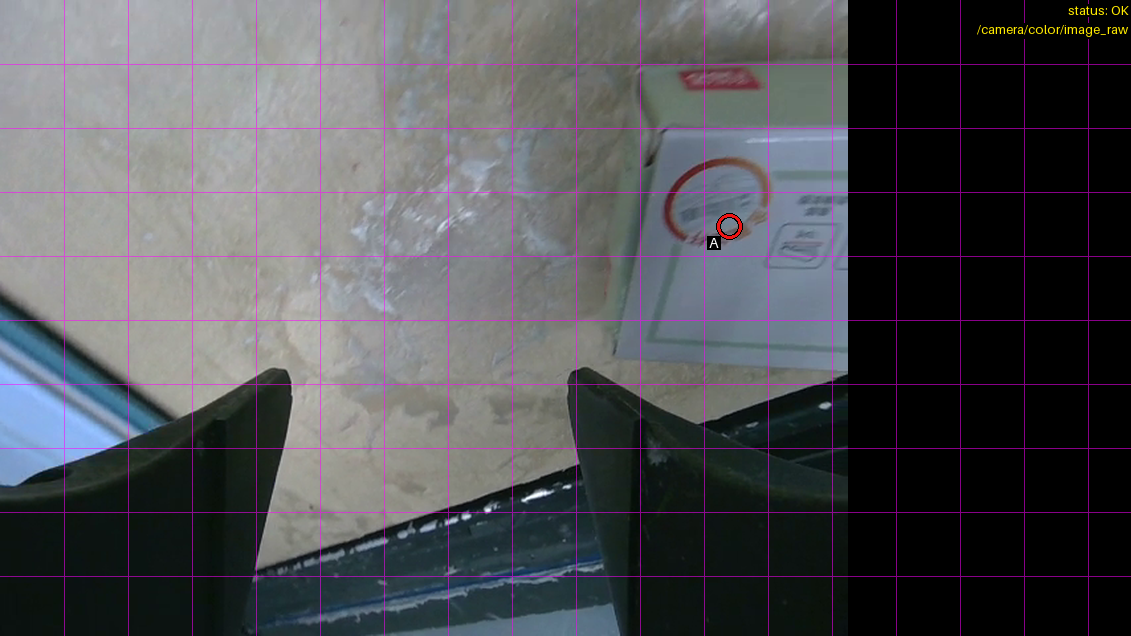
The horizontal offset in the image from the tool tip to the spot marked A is 0.054 m right.
